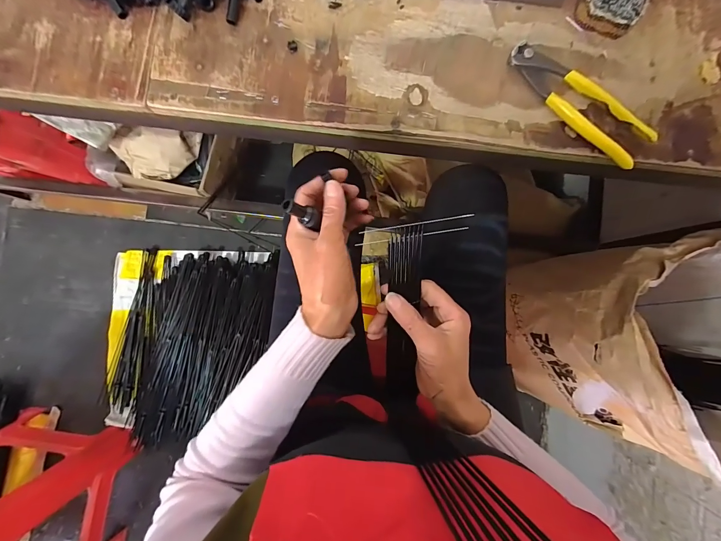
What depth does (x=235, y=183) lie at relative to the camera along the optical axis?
99.8cm

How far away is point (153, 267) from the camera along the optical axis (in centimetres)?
103.2

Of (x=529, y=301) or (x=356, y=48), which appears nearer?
(x=356, y=48)

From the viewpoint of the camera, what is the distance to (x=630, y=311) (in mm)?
464

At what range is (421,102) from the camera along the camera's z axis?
0.338m

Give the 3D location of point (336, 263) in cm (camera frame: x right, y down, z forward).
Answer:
(-2.1, -0.7, 28.2)

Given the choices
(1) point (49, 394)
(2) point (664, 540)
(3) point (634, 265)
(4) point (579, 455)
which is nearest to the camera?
(3) point (634, 265)

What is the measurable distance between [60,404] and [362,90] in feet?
4.306

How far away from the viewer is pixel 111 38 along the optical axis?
33.5 centimetres

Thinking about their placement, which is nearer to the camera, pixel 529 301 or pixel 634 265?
pixel 634 265

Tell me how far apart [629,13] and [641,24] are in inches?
1.14

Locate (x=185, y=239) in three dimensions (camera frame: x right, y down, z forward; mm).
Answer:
(-580, -102, 1073)

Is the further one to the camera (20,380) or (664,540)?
(20,380)

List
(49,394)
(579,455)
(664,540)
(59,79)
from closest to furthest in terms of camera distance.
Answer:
(59,79) → (664,540) → (579,455) → (49,394)

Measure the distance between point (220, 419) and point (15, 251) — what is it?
3.980ft

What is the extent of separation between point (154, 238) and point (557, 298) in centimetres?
114.9

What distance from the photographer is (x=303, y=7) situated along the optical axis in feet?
1.123

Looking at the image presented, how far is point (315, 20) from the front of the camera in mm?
342

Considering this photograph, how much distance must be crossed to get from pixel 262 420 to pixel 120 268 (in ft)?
3.199

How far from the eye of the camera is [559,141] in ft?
1.110

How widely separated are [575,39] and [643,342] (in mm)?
400

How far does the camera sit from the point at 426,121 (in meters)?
0.337

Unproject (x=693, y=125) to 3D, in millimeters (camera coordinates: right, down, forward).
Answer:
(343, -150, 333)
